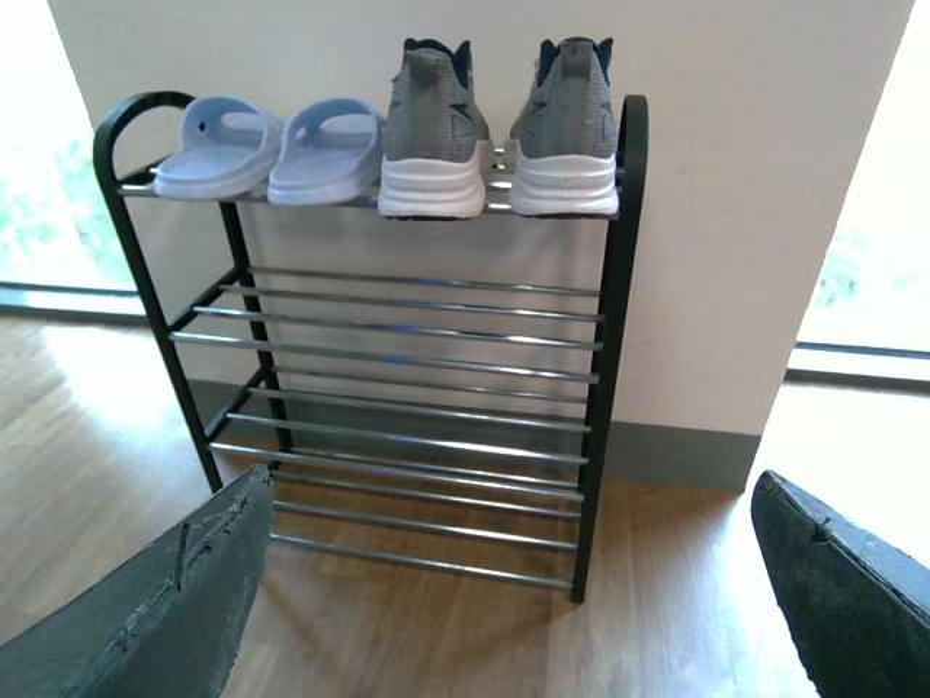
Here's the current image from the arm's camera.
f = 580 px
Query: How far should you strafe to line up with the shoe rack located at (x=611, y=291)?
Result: Right by 11.6 cm
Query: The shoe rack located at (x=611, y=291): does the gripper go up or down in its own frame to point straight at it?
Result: Down
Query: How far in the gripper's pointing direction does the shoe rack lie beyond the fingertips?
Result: About 38.4 cm
